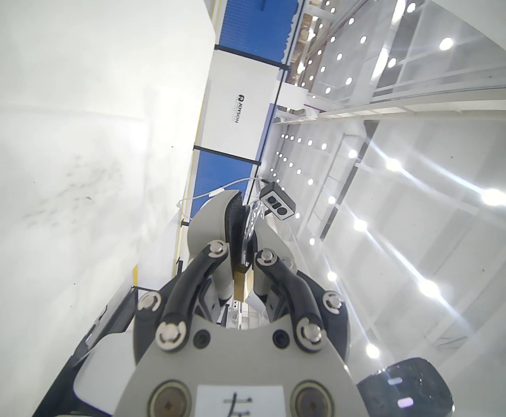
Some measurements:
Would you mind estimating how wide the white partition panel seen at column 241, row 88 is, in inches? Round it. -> 39
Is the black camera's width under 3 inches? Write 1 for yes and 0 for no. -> 1
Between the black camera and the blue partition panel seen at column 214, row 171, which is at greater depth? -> blue partition panel
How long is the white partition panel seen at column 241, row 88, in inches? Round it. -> 58
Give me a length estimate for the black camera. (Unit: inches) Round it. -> 3
